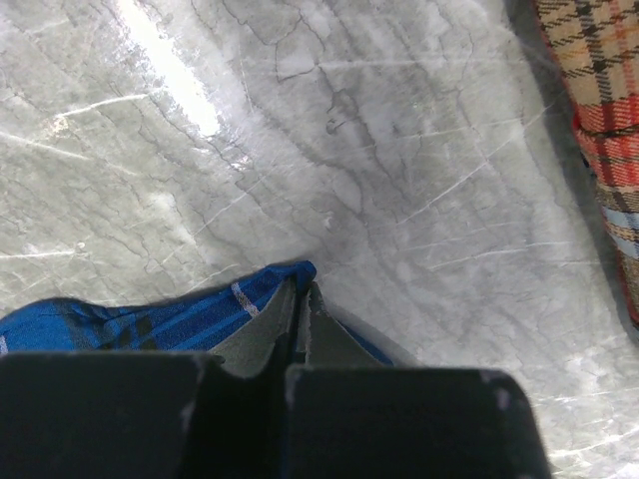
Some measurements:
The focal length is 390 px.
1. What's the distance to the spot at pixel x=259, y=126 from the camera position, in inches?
~4.8 in
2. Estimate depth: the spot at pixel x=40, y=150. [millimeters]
~127 mm
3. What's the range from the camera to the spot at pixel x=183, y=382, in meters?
~0.033 m
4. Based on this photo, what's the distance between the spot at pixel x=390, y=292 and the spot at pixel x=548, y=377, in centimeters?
~9.0 cm
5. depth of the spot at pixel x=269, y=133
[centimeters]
~12.3 cm
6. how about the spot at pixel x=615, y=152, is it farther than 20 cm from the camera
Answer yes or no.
No
